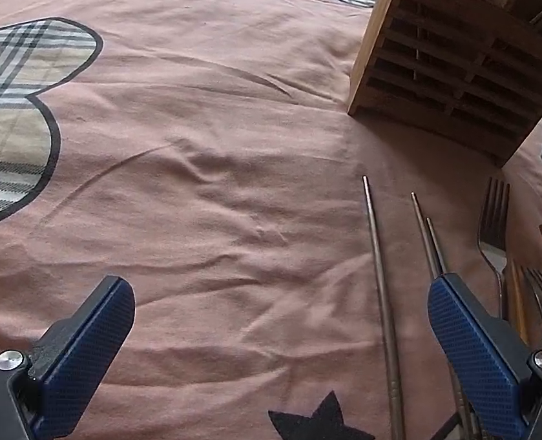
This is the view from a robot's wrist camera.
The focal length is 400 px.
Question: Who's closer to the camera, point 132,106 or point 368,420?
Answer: Point 368,420

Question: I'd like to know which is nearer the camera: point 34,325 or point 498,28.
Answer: Point 34,325

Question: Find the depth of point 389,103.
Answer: 26.3 centimeters

